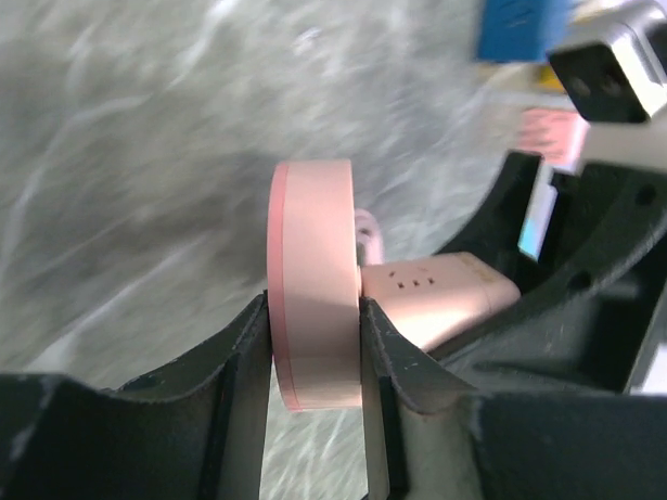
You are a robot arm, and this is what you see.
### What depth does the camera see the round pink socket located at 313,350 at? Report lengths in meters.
Approximately 0.132 m

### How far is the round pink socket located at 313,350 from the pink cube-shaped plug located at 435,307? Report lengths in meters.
Approximately 0.052 m

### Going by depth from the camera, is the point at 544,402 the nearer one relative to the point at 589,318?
Yes

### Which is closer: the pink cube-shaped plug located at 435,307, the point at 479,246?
The pink cube-shaped plug located at 435,307

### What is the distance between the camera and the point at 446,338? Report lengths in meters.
Approximately 0.156 m

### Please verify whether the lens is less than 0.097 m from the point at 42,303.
No

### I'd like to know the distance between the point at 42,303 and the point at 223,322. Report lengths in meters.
Approximately 0.092 m

